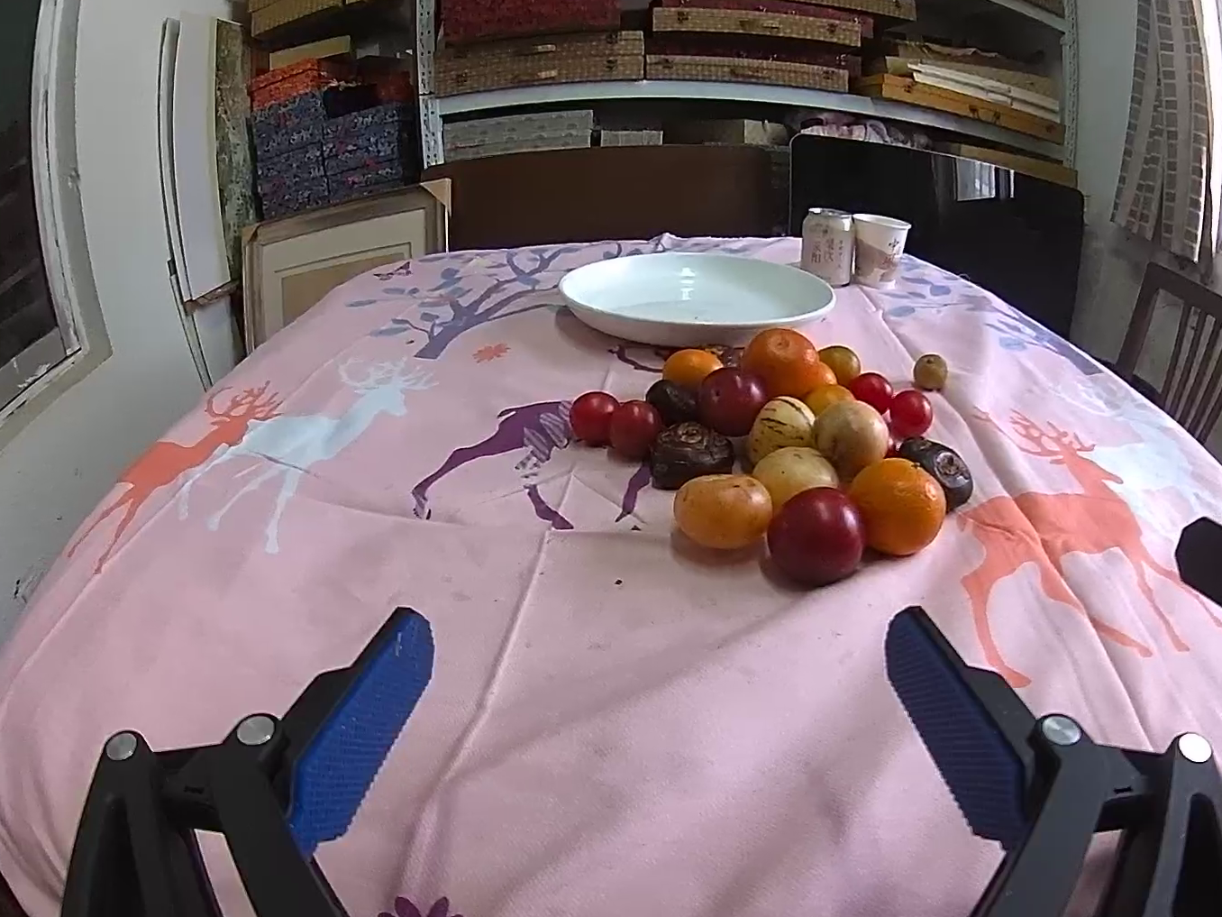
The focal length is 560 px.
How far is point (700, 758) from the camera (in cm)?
14.7
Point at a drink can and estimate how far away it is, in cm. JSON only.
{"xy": [828, 254], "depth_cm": 60.0}
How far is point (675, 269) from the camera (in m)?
0.589
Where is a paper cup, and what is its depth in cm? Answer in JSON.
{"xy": [879, 233], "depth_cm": 57.9}
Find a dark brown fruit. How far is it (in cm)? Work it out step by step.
Pixel: (688, 449)
Edges: (650, 464), (729, 440)
Size in the image = √((729 - 650)² + (464 - 440)²) = 83 px
Real size ≈ 4.3 cm
Depth = focal length · real size / size in the image = 560 · 4.3 / 83 = 29.0 cm
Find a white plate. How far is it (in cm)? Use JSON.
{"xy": [658, 298], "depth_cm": 53.8}
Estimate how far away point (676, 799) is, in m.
0.136
